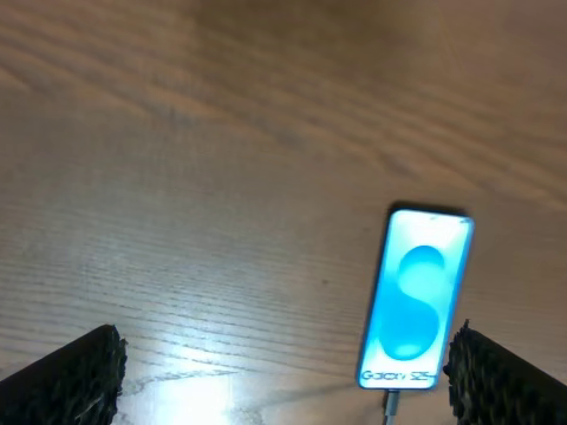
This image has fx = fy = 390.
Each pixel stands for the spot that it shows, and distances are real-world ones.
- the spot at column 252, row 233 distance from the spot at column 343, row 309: 10 cm
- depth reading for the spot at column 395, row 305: 31 cm
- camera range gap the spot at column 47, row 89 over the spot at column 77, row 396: 16 cm
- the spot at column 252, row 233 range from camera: 28 cm
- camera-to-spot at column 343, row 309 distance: 31 cm
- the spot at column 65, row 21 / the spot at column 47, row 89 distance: 4 cm
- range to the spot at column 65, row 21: 24 cm
